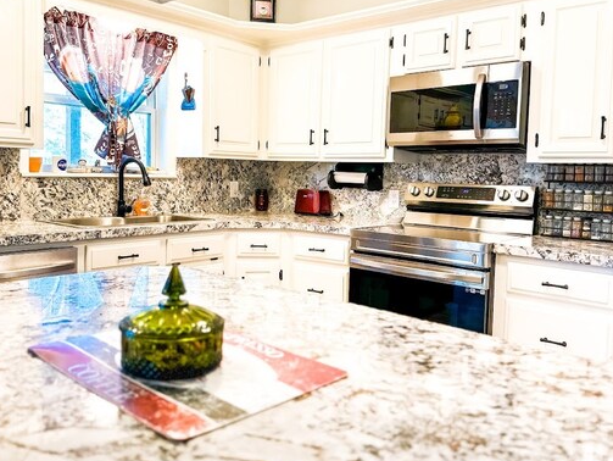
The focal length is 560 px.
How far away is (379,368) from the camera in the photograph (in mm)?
930

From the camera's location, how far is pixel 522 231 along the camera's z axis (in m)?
3.16

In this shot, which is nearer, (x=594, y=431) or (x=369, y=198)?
(x=594, y=431)

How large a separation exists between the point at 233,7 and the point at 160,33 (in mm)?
766

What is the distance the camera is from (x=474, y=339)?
1.11 metres

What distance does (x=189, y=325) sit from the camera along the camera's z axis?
0.84m

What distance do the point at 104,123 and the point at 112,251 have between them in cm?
106

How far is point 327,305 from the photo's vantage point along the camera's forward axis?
4.48ft

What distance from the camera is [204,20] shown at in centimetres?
358

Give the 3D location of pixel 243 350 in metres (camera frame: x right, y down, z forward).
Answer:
(-0.11, 0.21, 0.99)

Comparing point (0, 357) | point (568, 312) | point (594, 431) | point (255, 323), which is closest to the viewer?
point (594, 431)

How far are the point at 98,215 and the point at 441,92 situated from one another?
2.21 meters

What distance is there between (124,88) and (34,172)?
2.62ft

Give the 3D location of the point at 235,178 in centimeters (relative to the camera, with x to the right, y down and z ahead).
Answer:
(-55, -40, 436)

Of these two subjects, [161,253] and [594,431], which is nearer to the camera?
[594,431]

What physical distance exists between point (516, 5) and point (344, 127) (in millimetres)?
1235

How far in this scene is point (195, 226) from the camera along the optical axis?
10.7 feet

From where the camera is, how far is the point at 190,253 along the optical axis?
3265mm

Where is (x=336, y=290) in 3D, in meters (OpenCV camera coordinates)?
(0.18, 0.36, 3.38)

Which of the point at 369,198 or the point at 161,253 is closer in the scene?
the point at 161,253

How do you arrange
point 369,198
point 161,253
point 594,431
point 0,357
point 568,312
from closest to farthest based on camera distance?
1. point 594,431
2. point 0,357
3. point 568,312
4. point 161,253
5. point 369,198

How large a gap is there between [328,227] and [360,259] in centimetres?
29

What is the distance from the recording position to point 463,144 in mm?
3137
